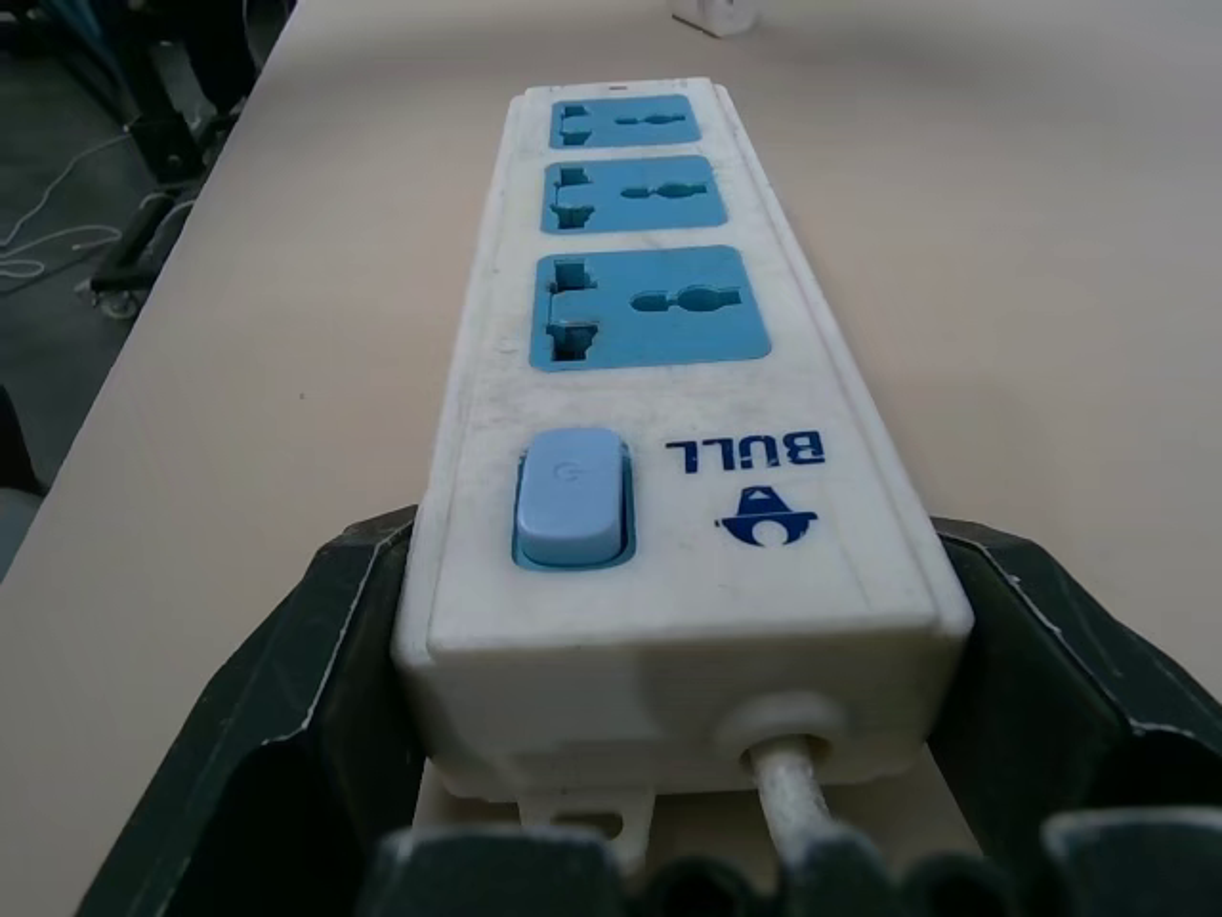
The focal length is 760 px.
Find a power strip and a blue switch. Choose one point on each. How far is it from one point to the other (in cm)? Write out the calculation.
Power strip: pixel (676, 568), depth ≈ 7.5 cm
Blue switch: pixel (569, 491), depth ≈ 7.9 cm
Gap in the image plane ≈ 1.3 cm
Depth gap = 7.9 - 7.5 = 0.4 cm
Total distance = √(gap in the image plane² + depth gap²) = √(1.3² + 0.4²) = 1.4 cm
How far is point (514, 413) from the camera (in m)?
0.09
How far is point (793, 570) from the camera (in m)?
0.07
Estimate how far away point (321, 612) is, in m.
0.07
